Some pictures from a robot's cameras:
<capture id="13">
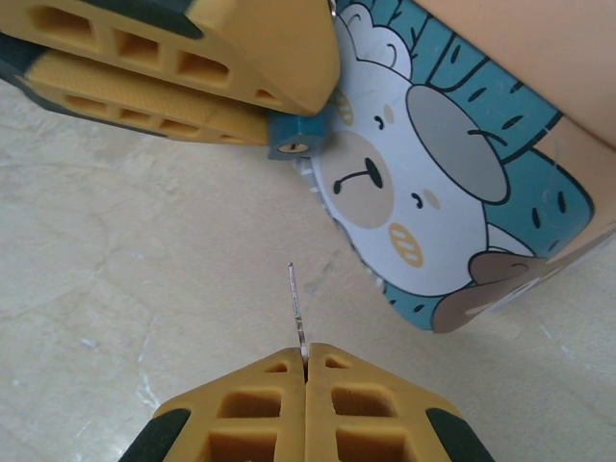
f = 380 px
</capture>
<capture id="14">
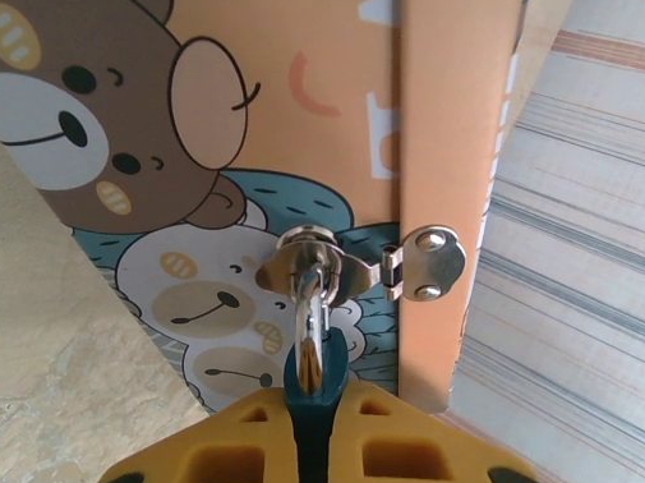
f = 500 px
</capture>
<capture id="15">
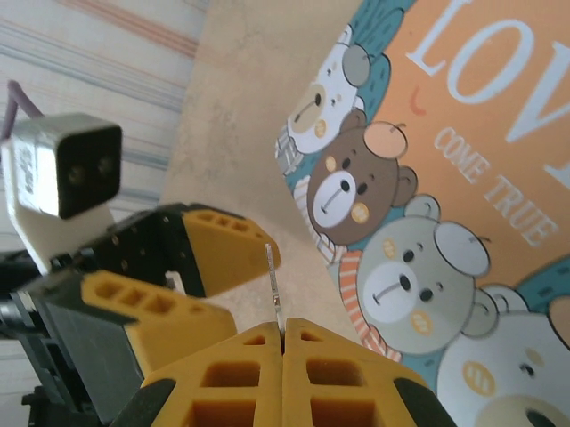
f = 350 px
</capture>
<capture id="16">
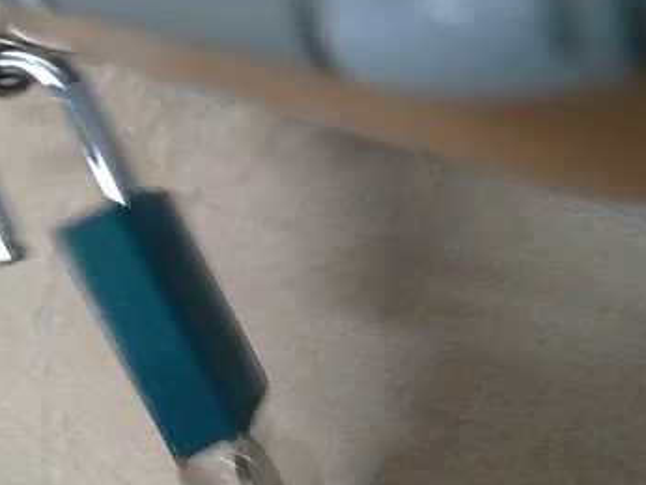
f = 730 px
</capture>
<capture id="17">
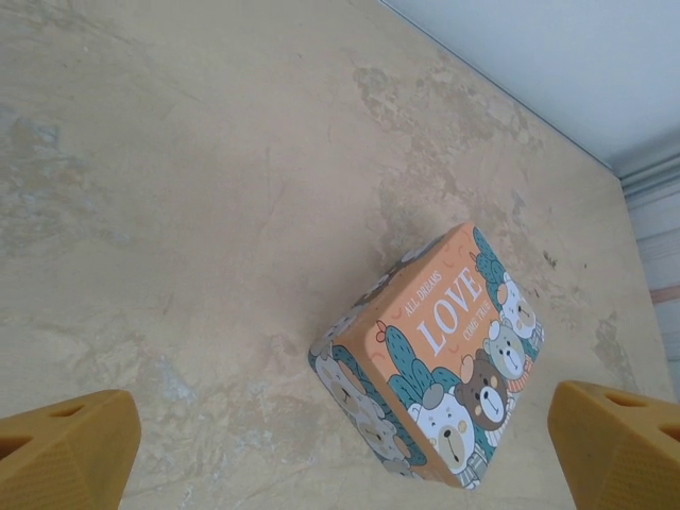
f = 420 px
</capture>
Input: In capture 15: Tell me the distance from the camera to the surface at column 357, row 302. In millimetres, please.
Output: Around 129 millimeters.
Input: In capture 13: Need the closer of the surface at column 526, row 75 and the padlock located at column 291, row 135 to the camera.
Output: The surface at column 526, row 75.
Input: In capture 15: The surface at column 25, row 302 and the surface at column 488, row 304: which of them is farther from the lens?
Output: The surface at column 25, row 302.
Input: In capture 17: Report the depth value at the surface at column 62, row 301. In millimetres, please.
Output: Around 236 millimeters.
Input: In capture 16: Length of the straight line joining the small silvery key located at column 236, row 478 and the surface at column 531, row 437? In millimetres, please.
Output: Around 34 millimeters.
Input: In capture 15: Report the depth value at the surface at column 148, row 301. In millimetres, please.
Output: Around 136 millimeters.
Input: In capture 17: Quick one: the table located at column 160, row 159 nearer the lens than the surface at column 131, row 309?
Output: No.
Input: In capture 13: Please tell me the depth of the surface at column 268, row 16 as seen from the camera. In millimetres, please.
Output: Around 68 millimeters.
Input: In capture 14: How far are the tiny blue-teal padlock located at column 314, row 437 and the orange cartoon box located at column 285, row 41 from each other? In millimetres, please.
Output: Around 63 millimeters.
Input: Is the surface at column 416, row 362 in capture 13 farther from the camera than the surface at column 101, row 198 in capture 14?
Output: Yes.
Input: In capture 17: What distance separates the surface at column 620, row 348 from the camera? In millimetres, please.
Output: Around 608 millimeters.
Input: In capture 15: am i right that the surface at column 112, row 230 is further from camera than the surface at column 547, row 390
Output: Yes.
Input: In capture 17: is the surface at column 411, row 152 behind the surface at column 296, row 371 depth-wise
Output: Yes.
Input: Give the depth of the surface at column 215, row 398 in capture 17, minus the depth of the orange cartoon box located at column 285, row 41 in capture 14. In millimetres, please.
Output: 197 millimeters.
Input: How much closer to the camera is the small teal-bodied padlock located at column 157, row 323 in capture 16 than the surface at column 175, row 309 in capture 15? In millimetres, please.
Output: 69 millimeters.
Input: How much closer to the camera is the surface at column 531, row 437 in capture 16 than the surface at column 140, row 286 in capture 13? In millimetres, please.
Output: 105 millimeters.
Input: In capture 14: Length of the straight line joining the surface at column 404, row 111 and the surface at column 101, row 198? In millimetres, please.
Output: Around 56 millimeters.
